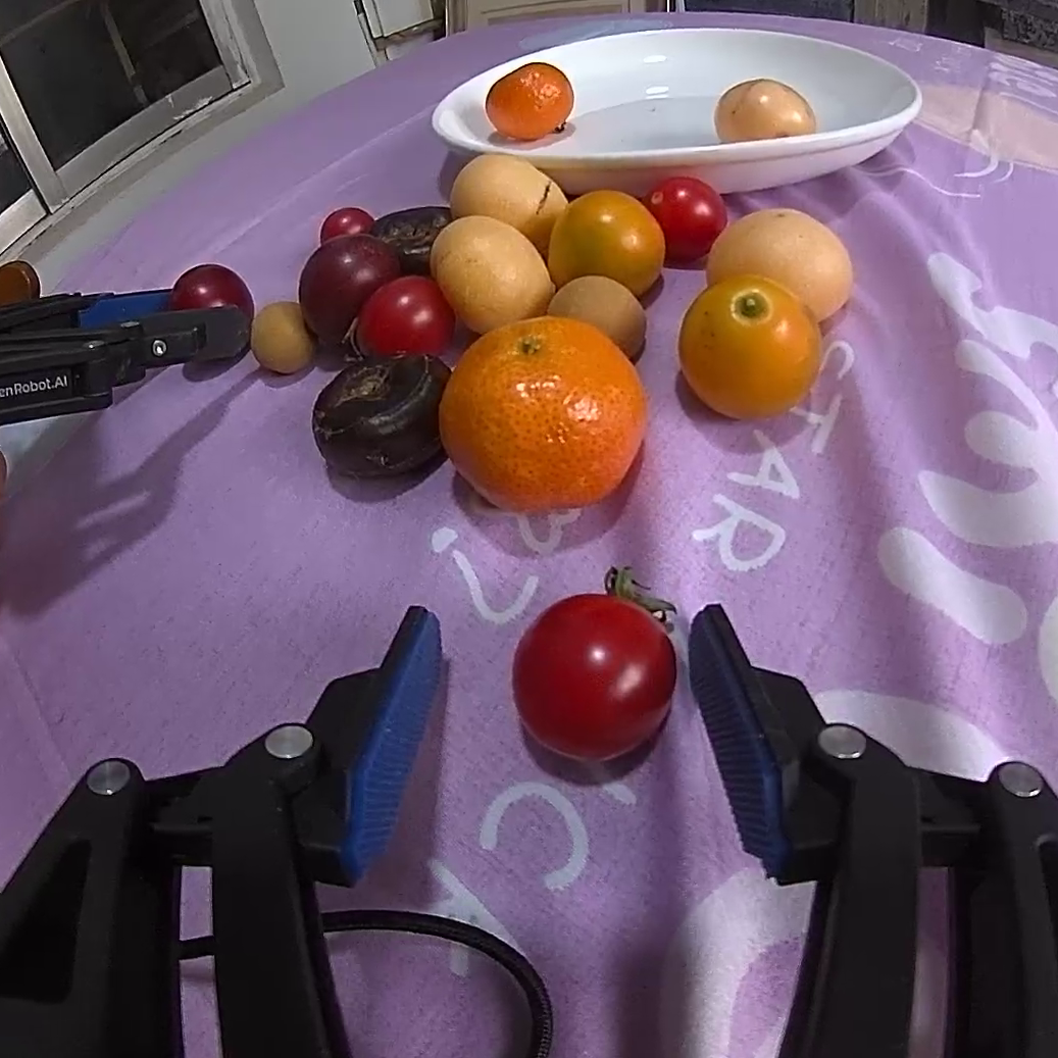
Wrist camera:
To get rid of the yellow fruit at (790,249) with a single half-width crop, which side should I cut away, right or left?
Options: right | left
right
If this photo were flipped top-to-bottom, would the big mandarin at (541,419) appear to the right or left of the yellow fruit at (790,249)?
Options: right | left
left
